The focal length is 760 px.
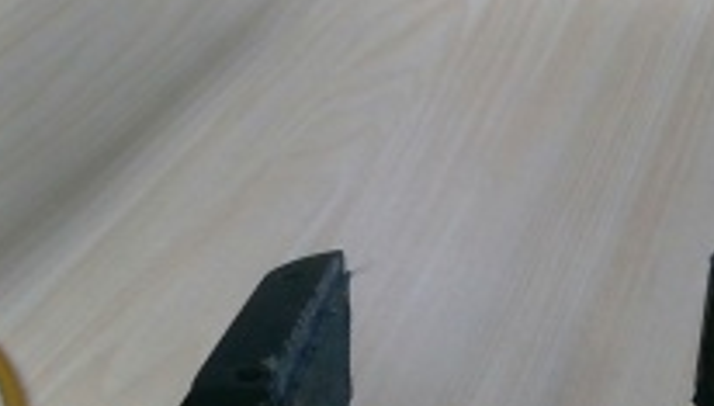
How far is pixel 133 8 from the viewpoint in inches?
14.07

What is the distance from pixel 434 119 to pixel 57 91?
151mm

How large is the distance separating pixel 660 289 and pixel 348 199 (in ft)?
0.34

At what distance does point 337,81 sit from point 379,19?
0.04 m

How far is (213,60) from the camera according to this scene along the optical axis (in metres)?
0.32

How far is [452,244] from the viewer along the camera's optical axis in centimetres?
23.5

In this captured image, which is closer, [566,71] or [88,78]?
[566,71]

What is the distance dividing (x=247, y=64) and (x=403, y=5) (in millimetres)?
73

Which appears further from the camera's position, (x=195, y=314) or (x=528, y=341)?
(x=195, y=314)

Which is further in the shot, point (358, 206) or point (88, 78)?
point (88, 78)

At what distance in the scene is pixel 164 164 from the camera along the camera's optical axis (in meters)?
0.28

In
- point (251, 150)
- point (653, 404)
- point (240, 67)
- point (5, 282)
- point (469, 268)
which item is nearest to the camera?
point (653, 404)

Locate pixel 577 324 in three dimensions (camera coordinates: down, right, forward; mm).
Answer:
(35, 63, 208)

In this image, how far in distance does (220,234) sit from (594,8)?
0.607 feet

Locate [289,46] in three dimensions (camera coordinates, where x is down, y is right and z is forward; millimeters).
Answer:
(-63, -26, 322)

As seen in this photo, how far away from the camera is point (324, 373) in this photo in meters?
0.09

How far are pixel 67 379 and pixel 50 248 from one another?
0.177 feet

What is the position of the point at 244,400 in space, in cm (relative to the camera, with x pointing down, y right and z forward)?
(1.9, -1.0, 7.2)

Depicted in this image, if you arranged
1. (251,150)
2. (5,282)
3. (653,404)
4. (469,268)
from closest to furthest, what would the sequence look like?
(653,404), (469,268), (5,282), (251,150)

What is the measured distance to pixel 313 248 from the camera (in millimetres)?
242

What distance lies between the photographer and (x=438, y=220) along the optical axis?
243 millimetres

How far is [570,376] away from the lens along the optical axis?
196 mm

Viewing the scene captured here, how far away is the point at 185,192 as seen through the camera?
0.878ft
